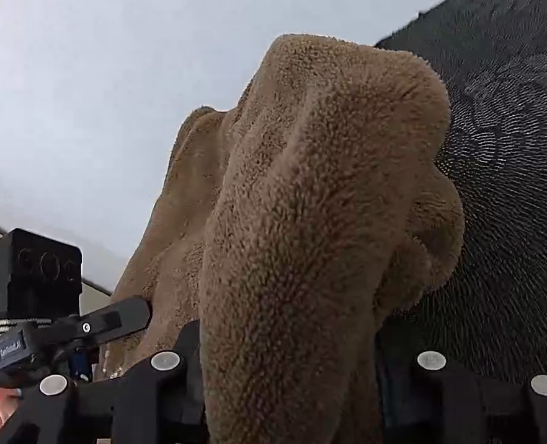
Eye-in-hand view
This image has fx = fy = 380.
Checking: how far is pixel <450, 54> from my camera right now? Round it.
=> approximately 0.31m
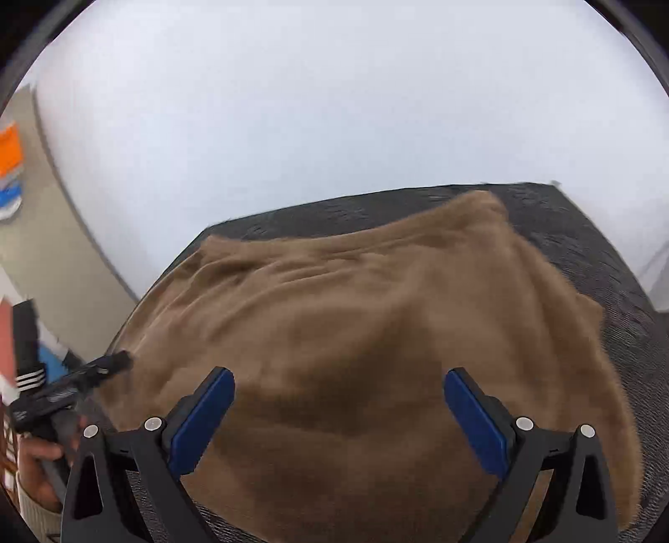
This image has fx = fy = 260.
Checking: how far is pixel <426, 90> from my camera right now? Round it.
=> approximately 0.31m
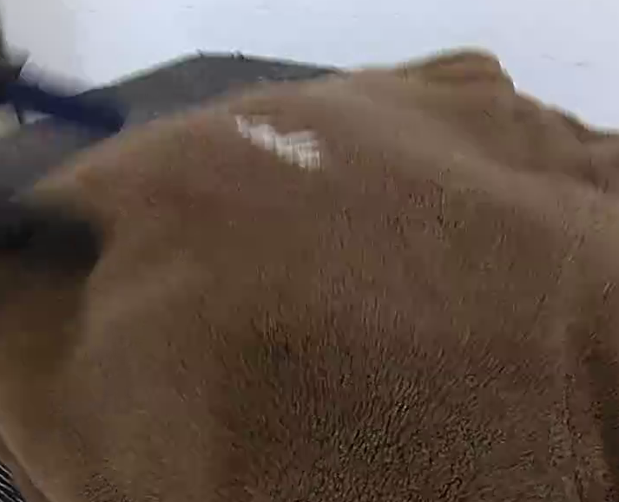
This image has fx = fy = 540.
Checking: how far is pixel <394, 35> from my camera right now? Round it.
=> approximately 0.51m
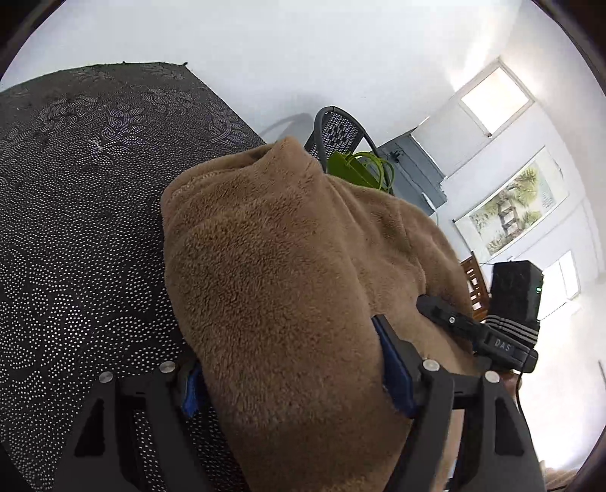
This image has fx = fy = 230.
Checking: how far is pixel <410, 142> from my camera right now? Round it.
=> approximately 1.97m
